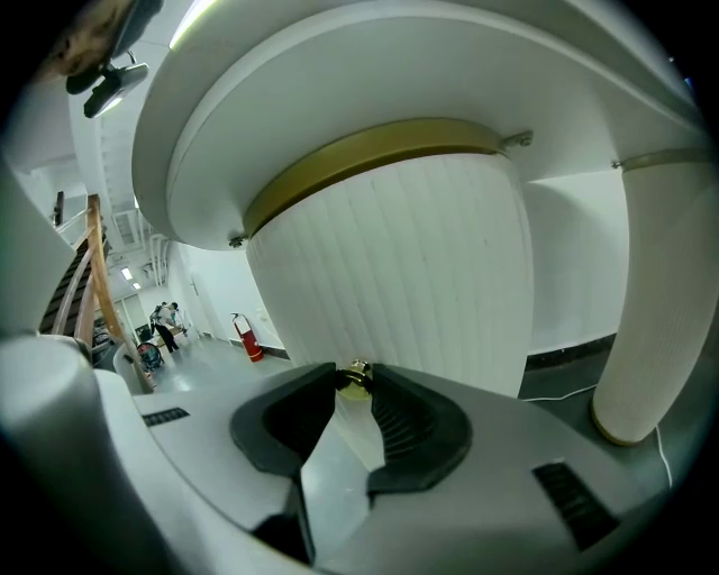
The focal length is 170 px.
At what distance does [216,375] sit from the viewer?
1273 mm

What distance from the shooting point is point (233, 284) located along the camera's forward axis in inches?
51.47

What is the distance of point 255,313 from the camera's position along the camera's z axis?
125.7 centimetres

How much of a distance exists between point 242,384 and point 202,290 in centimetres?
166.9

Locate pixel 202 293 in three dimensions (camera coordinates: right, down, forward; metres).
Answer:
(-2.249, 0.152, 1.931)

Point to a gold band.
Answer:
(371, 158)

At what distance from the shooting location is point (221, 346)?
1884mm

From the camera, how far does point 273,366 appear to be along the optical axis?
47.72 inches

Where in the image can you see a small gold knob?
(357, 376)

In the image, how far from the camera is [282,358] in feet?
4.158

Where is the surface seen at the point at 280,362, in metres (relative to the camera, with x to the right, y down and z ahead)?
(-0.641, 0.647, 1.239)

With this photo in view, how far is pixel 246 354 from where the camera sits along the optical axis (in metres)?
1.503

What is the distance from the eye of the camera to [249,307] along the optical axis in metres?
1.271
